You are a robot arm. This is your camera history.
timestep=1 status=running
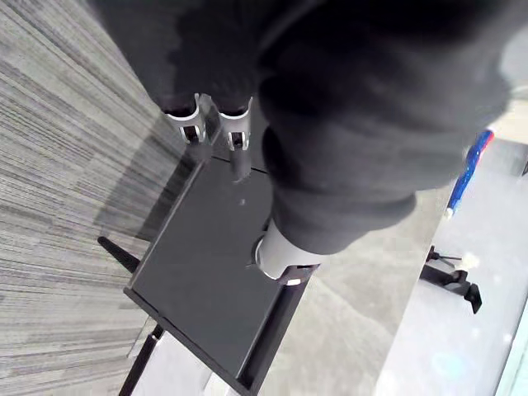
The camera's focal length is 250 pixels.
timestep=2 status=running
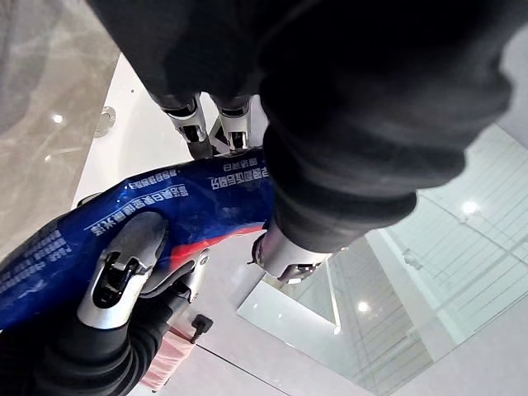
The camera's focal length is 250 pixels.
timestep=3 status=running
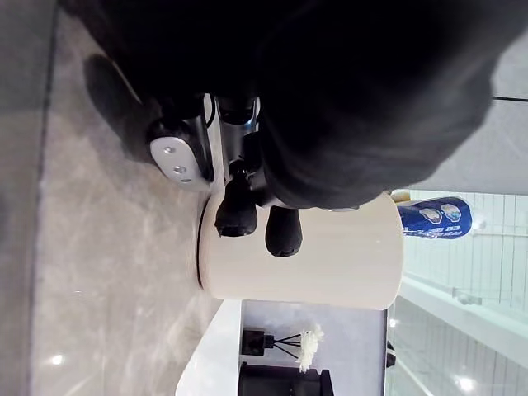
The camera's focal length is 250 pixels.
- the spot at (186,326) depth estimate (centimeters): 12
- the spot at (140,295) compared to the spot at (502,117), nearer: spot at (140,295)
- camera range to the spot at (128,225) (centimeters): 8
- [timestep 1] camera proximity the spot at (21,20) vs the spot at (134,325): spot at (21,20)
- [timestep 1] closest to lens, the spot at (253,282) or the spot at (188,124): spot at (188,124)
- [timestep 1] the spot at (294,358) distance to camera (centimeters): 39
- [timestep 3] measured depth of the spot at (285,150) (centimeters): 6
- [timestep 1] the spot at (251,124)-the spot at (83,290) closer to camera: spot at (251,124)
